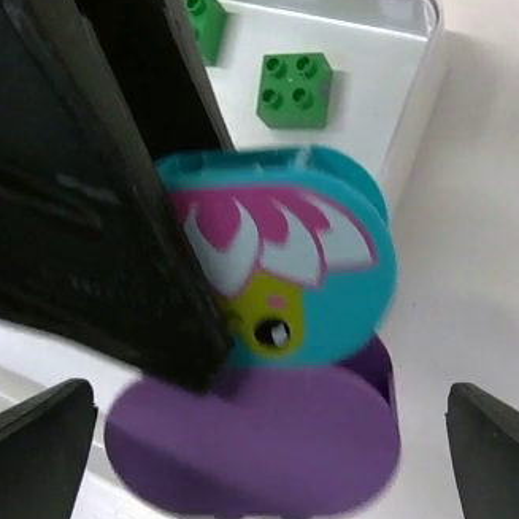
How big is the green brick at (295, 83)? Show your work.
Actual size ≈ 3.5 cm
Endpoints: (295, 54), (295, 127)
Size in the image = 127 - 54 = 73 px
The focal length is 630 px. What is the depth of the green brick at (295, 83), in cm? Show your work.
Depth = focal length · actual size / size in the image = 630 · 3.5 / 73 = 30.2 cm
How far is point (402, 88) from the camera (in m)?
0.31
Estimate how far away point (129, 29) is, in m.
0.13
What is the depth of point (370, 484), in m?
0.13
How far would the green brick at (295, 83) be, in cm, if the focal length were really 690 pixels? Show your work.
Depth = focal length · actual size / size in the image = 690 · 3.5 / 73 = 33.1 cm
